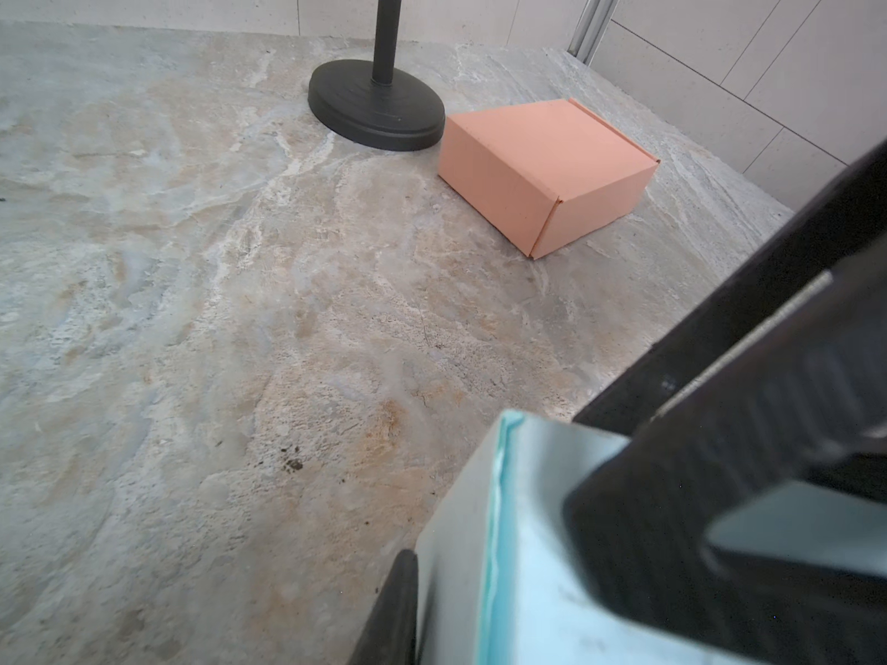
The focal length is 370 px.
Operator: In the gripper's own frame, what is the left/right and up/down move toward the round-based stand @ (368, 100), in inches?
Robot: left by 2.0 and up by 4.9
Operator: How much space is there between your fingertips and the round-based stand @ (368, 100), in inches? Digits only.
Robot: 12.5
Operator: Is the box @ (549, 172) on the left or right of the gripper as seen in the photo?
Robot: right
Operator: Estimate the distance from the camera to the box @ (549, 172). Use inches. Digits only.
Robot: 9.7
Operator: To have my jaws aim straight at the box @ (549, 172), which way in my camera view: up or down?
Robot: up
